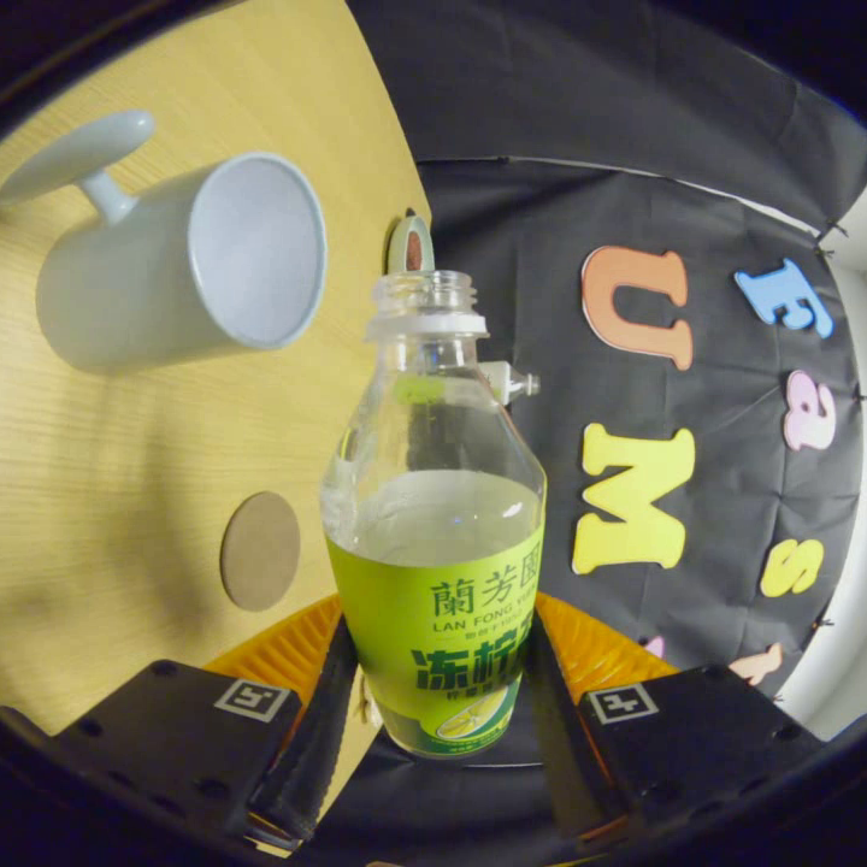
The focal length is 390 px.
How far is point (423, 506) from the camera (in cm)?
8.9
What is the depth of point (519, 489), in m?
0.095
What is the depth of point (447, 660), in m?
0.094
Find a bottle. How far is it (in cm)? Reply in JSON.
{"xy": [432, 491], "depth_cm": 9.0}
